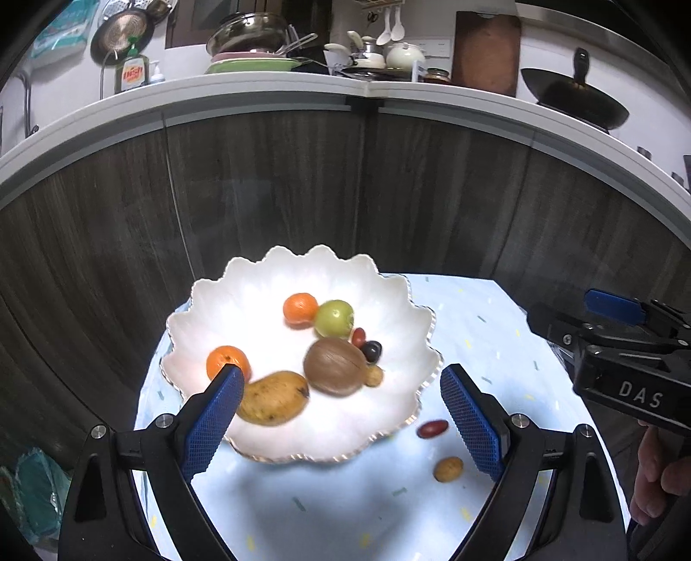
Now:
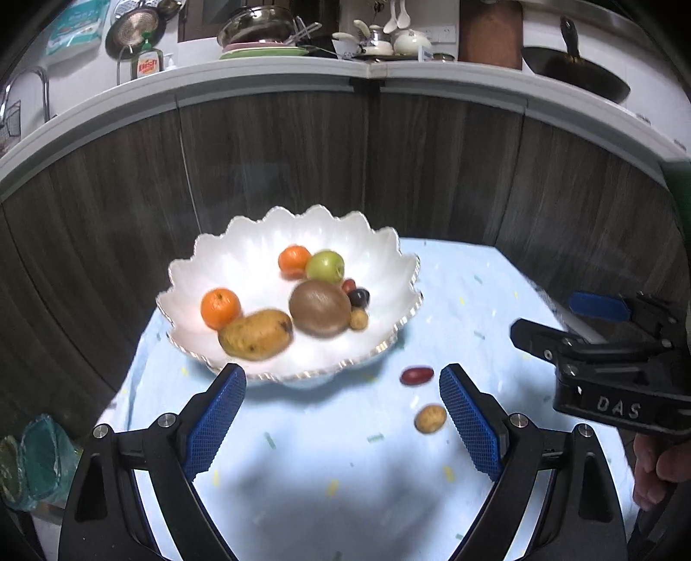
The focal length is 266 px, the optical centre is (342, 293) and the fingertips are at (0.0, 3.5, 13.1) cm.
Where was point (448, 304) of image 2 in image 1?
[455, 347]
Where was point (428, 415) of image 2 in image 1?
[448, 468]
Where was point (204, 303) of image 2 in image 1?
[209, 362]
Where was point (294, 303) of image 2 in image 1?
[309, 365]
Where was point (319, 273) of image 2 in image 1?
[330, 326]
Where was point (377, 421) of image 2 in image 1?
[399, 476]
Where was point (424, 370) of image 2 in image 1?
[441, 424]
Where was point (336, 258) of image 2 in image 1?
[346, 309]
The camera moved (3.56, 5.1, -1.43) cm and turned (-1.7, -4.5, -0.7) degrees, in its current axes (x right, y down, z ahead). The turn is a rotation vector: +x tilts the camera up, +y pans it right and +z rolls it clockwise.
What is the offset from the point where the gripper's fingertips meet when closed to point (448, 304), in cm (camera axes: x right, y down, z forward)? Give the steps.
Same point in image 1: (455, 347)
Lens distortion: too large to triangulate
Estimated depth ≈ 32.4 cm
Right of the camera ≈ 13.7 cm
Down from the camera ≈ 1.4 cm
Offset = (right, down, depth) − fingertips = (13.7, 1.4, 32.4) − (0.0, 3.5, 13.1) = (13.7, -2.1, 19.3) cm
Between the fingers? no
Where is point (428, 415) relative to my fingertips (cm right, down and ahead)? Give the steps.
Same point in image 1: (448, 468)
Lens distortion: too large to triangulate
Estimated depth ≈ 19.6 cm
Right of the camera ≈ 7.2 cm
Down from the camera ≈ 10.1 cm
Offset = (right, down, depth) − fingertips = (7.2, 10.1, 19.6) − (0.0, 3.5, 13.1) = (7.2, 6.6, 6.5) cm
Between the fingers? no
